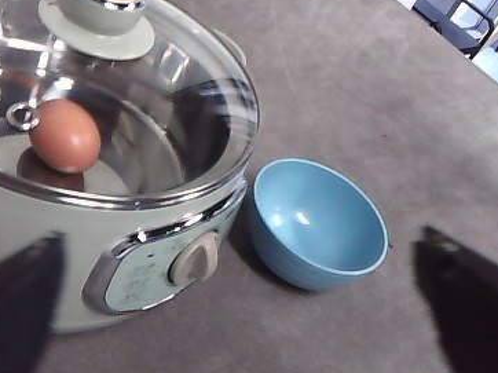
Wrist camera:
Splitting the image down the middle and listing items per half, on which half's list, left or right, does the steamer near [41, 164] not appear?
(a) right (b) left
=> a
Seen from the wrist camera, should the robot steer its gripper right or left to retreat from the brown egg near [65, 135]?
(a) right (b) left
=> a
